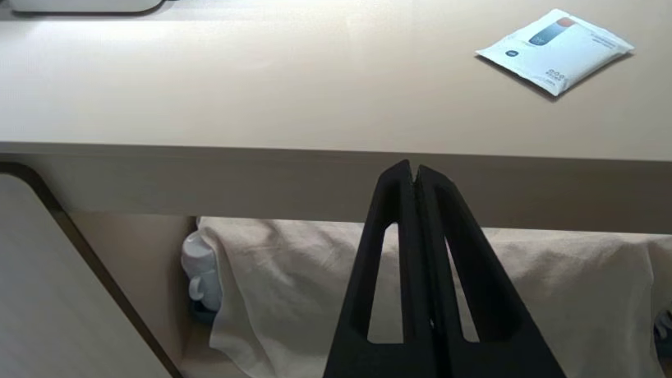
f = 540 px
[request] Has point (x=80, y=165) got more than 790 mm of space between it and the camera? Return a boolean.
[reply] false
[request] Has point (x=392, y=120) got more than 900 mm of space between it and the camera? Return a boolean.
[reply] false
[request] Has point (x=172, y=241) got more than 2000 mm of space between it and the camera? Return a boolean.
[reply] false
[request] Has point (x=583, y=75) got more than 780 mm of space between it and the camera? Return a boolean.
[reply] false
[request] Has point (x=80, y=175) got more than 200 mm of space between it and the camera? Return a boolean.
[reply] true
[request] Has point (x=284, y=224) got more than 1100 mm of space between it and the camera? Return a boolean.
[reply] false
